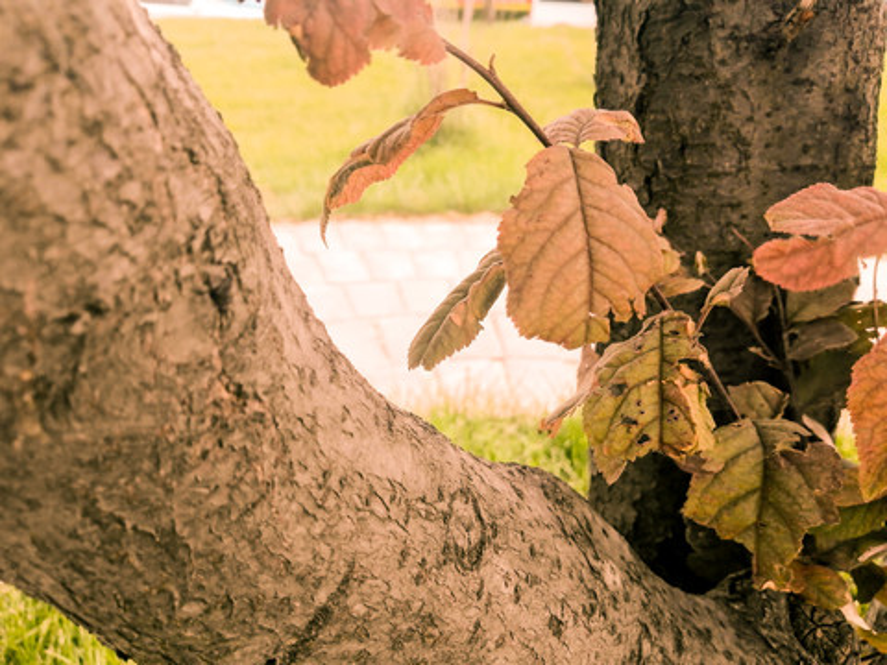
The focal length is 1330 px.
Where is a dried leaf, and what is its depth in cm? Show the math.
Pixel: (577, 250)
Endpoints: (573, 148), (581, 344)
Size in the image = sqrt((581 - 573)^2 + (344 - 148)^2) = 196 px
Actual size ≈ 7.5 cm
Distance = focal length * actual size / size in the image = 1330 * 7.5 / 196 = 50.9 cm
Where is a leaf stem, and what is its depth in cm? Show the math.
Pixel: (499, 89)
Endpoints: (444, 39), (549, 146)
Size in the image = sqrt((549 - 444)^2 + (146 - 39)^2) = 150 px
Actual size ≈ 5.9 cm
Distance = focal length * actual size / size in the image = 1330 * 5.9 / 150 = 52.3 cm
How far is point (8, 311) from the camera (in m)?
0.461
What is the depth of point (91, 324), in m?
0.468
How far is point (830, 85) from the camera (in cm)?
58.0
